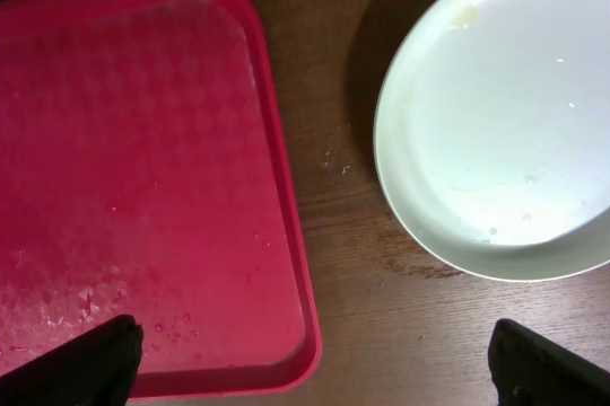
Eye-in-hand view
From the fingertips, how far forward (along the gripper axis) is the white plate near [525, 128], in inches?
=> 6.2 in
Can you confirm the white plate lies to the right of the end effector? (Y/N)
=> Y
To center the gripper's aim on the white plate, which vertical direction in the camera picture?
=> Up
